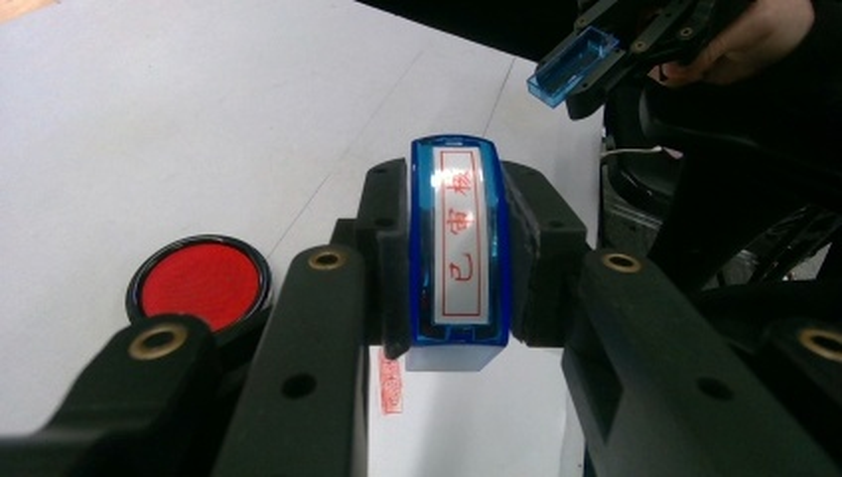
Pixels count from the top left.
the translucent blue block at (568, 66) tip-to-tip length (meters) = 0.051
